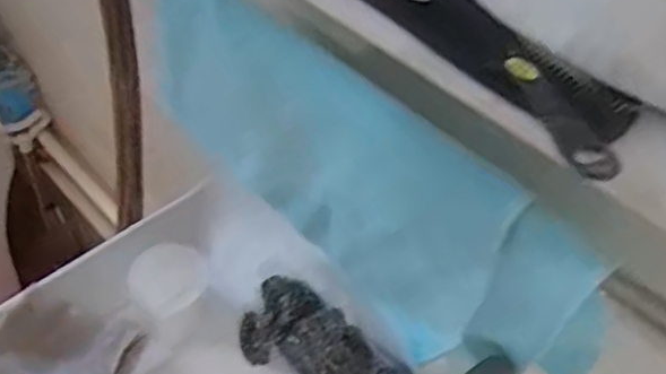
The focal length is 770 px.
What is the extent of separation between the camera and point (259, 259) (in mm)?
826

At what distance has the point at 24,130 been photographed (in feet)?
4.35

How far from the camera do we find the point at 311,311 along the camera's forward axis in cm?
72.9

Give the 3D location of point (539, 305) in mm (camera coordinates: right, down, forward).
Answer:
(115, 66, 450)

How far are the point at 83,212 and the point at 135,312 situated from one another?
2.560ft

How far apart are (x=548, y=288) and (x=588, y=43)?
0.453 feet

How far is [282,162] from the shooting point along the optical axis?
0.59 m

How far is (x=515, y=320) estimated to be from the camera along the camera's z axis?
1.578 ft

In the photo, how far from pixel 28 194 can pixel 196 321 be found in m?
0.81

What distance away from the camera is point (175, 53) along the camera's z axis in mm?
658

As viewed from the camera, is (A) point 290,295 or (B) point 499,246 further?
(A) point 290,295

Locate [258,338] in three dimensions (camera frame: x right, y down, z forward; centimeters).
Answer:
(-7.2, 14.4, 74.2)

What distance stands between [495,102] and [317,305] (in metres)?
0.40

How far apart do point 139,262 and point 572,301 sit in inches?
17.05

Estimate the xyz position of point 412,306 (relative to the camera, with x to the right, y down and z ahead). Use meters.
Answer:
(0.052, 0.080, 0.530)

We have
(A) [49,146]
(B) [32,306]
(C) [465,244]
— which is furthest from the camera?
(A) [49,146]

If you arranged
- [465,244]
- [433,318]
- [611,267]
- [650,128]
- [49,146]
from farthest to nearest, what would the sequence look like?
[49,146] → [433,318] → [465,244] → [611,267] → [650,128]

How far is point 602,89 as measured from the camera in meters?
0.38

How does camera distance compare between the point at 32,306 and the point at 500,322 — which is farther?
the point at 32,306

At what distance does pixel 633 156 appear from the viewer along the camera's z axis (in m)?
0.35

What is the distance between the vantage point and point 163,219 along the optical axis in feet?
2.63

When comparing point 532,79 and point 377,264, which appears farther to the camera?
point 377,264

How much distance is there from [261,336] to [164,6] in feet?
1.05
